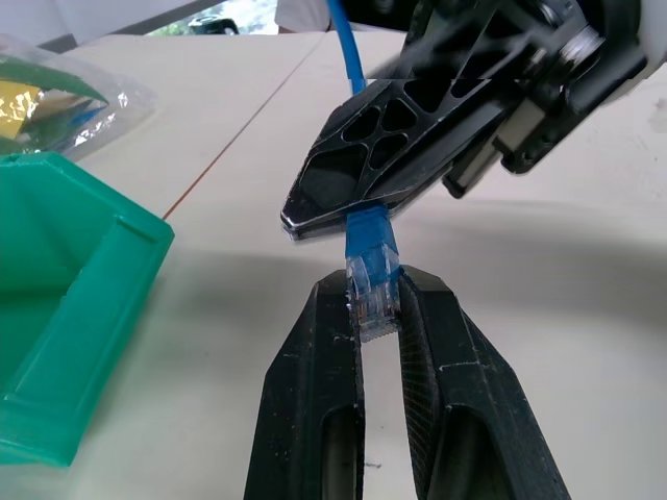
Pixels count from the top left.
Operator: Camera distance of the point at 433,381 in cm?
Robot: ~6.3 cm
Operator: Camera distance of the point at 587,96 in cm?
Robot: ~9.8 cm
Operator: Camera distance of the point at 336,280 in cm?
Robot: ~8.6 cm
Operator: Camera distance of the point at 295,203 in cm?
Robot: ~9.9 cm
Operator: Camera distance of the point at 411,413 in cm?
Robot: ~7.6 cm
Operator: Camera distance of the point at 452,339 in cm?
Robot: ~6.8 cm
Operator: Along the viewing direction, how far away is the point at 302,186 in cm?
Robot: ~9.9 cm
